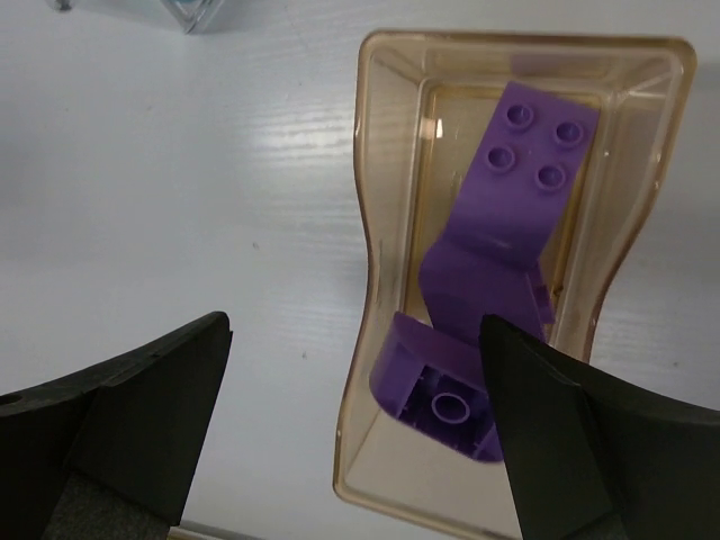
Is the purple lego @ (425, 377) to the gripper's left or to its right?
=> From what I can see, right.
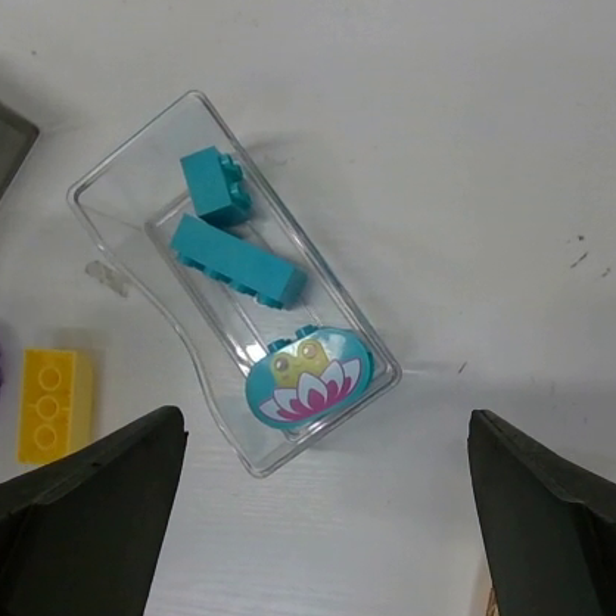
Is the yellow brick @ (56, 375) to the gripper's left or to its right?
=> From what I can see, left.
